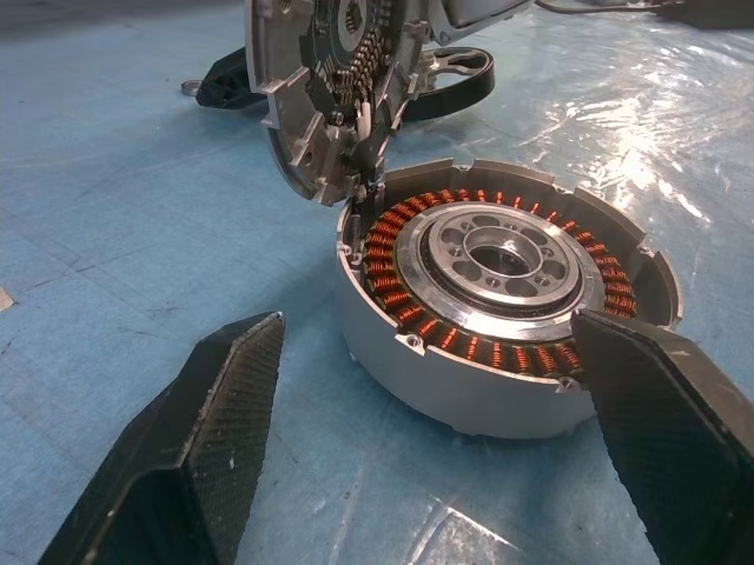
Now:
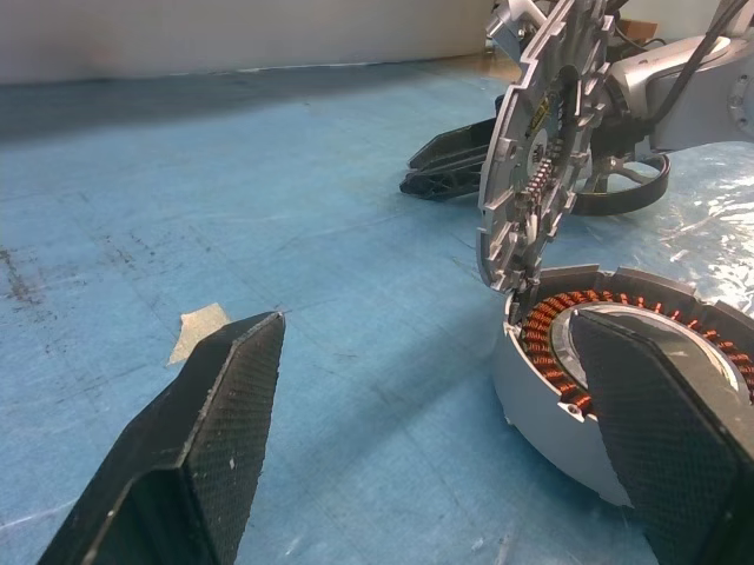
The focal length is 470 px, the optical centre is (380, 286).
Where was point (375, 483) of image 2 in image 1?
hidden
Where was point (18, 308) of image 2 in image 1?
out of view
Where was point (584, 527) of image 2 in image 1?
[443, 458]
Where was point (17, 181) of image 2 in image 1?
out of view
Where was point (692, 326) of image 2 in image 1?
[551, 219]
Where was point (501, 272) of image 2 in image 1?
[322, 180]
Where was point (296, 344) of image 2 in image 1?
[97, 305]
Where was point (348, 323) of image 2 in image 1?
[167, 270]
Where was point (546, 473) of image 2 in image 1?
[401, 406]
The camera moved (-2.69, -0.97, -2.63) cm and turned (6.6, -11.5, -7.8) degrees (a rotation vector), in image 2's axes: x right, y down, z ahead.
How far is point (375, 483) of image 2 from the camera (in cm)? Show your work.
In image 1: hidden, so can't triangulate
Estimated depth ≈ 14.0 cm
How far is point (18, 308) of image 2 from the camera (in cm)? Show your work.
In image 1: out of view, so can't triangulate
Estimated depth ≈ 19.7 cm
